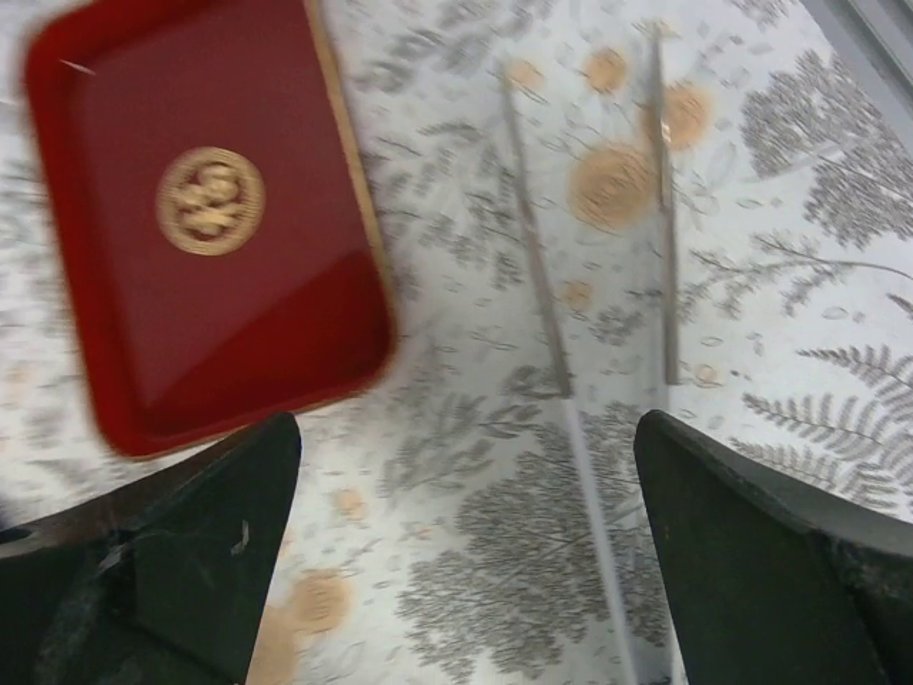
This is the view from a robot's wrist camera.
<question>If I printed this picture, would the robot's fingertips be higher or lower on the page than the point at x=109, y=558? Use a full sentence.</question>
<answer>In the picture, the robot's fingertips appear higher than the point at x=109, y=558.</answer>
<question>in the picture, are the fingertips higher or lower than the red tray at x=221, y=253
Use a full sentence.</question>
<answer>The fingertips are lower in the picture.</answer>
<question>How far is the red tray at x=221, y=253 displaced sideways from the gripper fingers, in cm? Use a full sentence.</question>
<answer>To line the gripper up with the red tray at x=221, y=253, it needs to move 12.6 centimeters left.</answer>
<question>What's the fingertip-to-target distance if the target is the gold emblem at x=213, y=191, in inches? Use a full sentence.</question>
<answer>The gap between the jaw tips and the gold emblem at x=213, y=191 is about 9.3 inches.</answer>
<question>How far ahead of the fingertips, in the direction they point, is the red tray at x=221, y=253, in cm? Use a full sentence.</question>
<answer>The remaining forward travel before the fingers are even with the red tray at x=221, y=253 is 15.8 centimeters.</answer>
